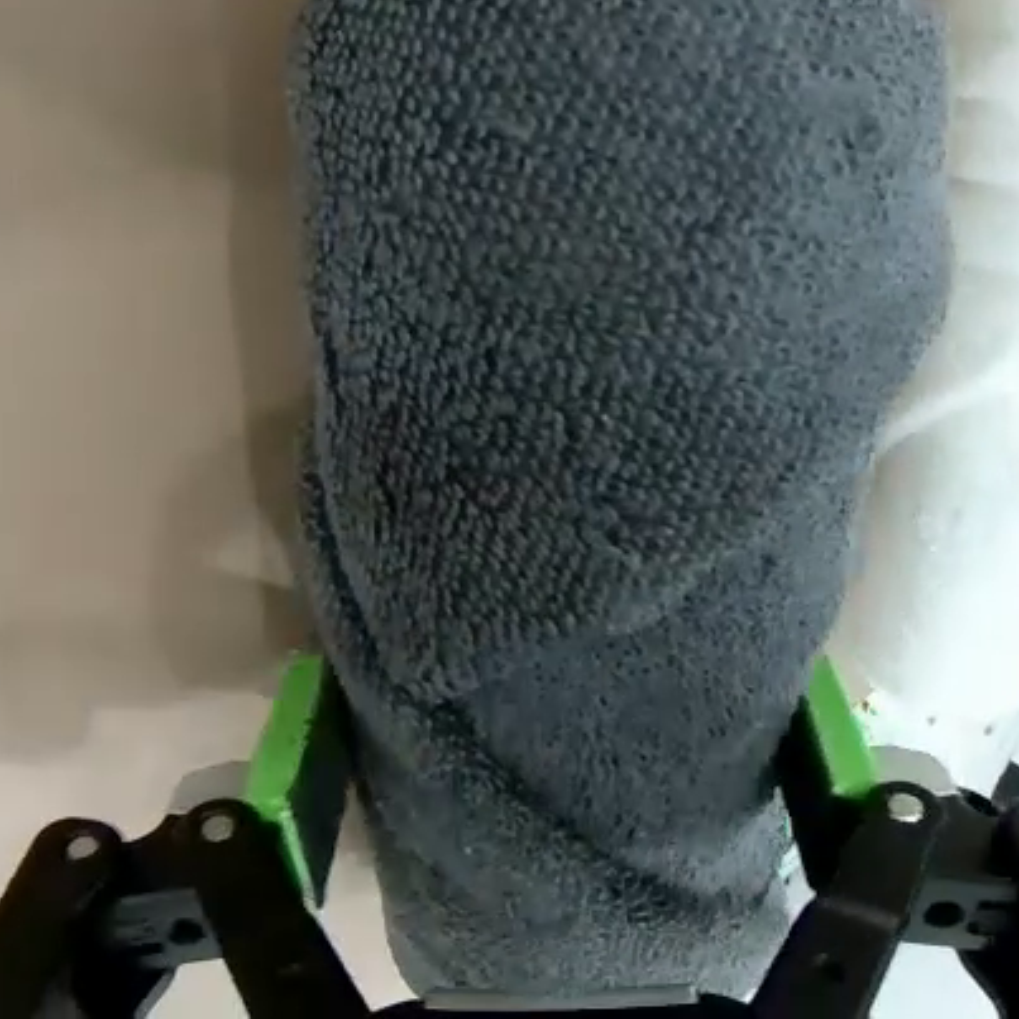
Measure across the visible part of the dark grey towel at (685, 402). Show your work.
True size ≈ 6.1 cm
Endpoints: (314, 412), (893, 397)
Size in pixels = √((893 − 314)² + (412 − 397)²) = 579 px
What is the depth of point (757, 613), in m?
0.101
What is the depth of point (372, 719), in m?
0.110
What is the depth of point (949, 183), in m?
0.195
